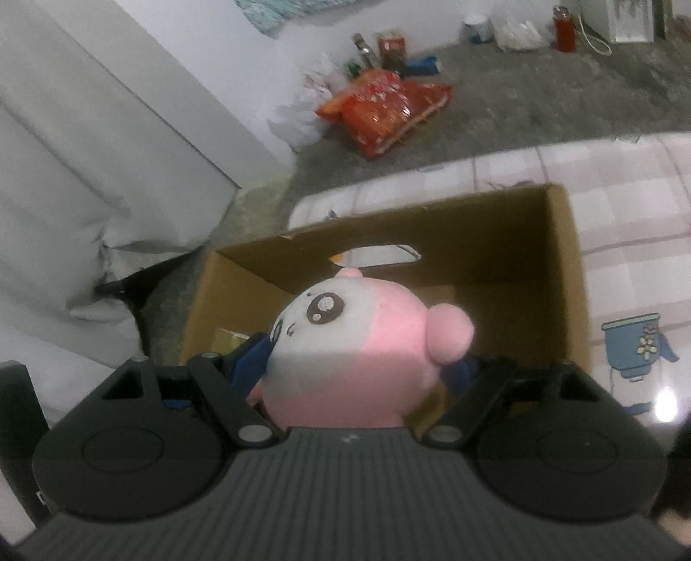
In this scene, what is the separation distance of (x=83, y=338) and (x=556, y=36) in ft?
7.507

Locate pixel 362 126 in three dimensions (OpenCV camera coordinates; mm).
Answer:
(34, -452, 1007)

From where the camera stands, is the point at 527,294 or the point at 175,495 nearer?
the point at 175,495

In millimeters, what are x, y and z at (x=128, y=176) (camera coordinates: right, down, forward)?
(-869, -335, 1000)

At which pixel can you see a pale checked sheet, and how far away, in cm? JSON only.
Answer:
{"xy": [626, 194], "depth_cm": 21.8}

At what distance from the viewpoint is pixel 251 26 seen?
3.880ft

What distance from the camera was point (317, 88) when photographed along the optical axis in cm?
120.2

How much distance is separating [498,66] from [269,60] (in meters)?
1.016

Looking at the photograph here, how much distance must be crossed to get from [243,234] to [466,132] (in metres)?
0.929

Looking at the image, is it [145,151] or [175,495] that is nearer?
[175,495]

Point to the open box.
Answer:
(566,276)

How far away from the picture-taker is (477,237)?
22.2cm

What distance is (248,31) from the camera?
116.0 centimetres

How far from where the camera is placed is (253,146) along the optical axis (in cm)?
121.2

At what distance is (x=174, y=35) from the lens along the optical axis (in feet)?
2.660

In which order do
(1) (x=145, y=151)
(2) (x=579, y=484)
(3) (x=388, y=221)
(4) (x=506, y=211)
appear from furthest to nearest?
(1) (x=145, y=151), (3) (x=388, y=221), (4) (x=506, y=211), (2) (x=579, y=484)

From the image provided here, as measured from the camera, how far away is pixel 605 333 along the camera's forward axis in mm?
193

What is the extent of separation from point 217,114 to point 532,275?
120.2 cm

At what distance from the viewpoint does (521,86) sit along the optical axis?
90.6 centimetres
